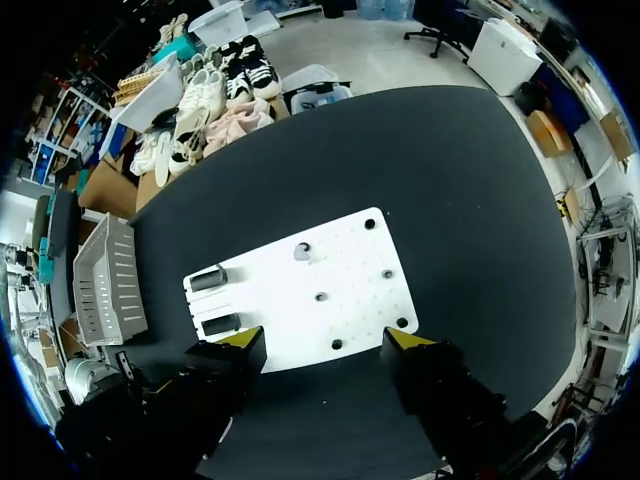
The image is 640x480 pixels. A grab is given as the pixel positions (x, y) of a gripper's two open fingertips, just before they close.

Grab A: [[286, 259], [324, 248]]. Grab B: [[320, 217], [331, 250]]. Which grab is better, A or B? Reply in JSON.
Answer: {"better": "A", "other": "misses"}

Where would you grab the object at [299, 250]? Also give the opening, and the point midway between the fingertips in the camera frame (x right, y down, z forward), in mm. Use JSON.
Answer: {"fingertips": [[290, 258], [318, 246]], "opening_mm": 36, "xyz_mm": [-23, 2, 240]}

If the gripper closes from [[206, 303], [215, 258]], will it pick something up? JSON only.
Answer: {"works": true}

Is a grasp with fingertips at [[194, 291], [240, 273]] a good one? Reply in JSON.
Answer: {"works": true}

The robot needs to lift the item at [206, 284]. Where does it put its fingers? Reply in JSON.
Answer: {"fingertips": [[210, 264], [218, 294]]}

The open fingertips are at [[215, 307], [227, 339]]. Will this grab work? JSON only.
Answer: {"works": true}

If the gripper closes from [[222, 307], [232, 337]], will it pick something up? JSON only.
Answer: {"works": true}

